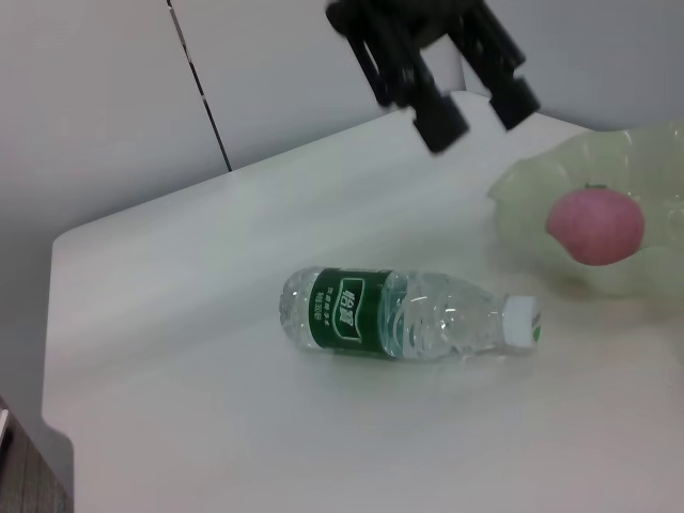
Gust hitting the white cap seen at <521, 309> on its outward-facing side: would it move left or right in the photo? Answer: Left
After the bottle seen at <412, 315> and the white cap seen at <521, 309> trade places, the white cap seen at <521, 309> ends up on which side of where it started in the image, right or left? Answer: Left
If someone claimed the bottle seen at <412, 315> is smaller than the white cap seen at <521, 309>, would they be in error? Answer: Yes
